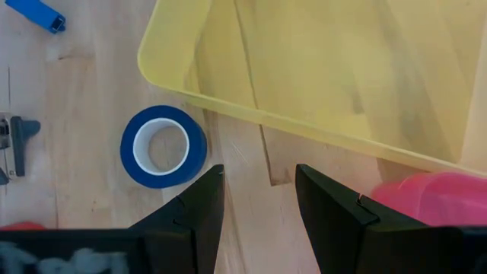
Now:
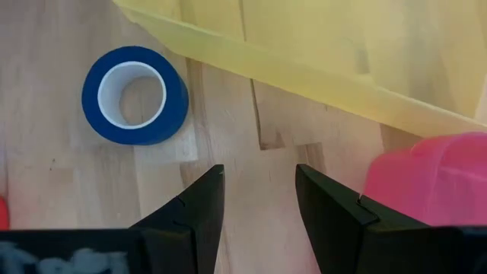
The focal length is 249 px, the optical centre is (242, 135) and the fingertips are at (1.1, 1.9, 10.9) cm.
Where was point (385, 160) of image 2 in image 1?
[382, 194]
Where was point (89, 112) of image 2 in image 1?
[126, 161]
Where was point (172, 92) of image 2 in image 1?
[194, 142]
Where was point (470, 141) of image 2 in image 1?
[451, 178]
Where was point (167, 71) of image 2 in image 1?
[189, 124]
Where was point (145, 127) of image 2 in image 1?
[172, 173]
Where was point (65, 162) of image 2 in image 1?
[104, 204]
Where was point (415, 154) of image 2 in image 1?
[404, 187]
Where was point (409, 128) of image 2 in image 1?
[404, 162]
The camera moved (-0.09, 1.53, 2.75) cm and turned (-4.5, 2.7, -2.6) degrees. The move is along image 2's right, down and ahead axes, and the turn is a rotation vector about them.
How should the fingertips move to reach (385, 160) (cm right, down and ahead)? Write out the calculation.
Same point in image 1: (382, 194)
Lens distortion: small
Without the rotation = (382, 194) rotated by (4.5, -2.7, 2.6) degrees = (363, 178)
Shift in x = 363 - 385 = -22 px
Pixels from centre = 363 - 242 = 121 px
Depth = (focal length * move right - pixels from centre * move ahead) / shift = (249 * (-0.09) - 121 * 2.75) / (-22) = (-22.41 - 332.75) / (-22) = -355.16 / (-22) = 16.1 cm
Right of the camera = (x - centre x) * depth / focal length = (385 - 242) * 16.1 / 249 = 9.2 cm
Down from the camera = (y - centre y) * depth / focal length = (160 - 135) * 16.1 / 249 = 1.6 cm
Offset = (right, down, depth) - fingertips = (9.2, 1.6, 16.1) - (1.1, 1.9, 10.9) = (8.1, -0.3, 5.2) cm
Between the fingers? no
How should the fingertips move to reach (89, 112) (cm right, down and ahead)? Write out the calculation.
Same point in image 1: (126, 161)
Lens distortion: small
Without the rotation = (126, 161) rotated by (4.5, -2.7, 2.6) degrees = (111, 136)
Shift in y = 136 - 112 = 24 px
Pixels from centre = 136 - 135 = 1 px
Depth = (focal length * move down - pixels from centre * move ahead) / shift = (249 * 1.53 - 1 * 2.75) / 24 = (380.97 - 2.75) / 24 = 378.22 / 24 = 15.8 cm
Right of the camera = (x - centre x) * depth / focal length = (89 - 242) * 15.8 / 249 = -9.7 cm
Down from the camera = (y - centre y) * depth / focal length = (112 - 135) * 15.8 / 249 = -1.5 cm
Offset = (right, down, depth) - fingertips = (-9.7, -1.5, 15.8) - (1.1, 1.9, 10.9) = (-10.8, -3.4, 4.9) cm
Between the fingers? no
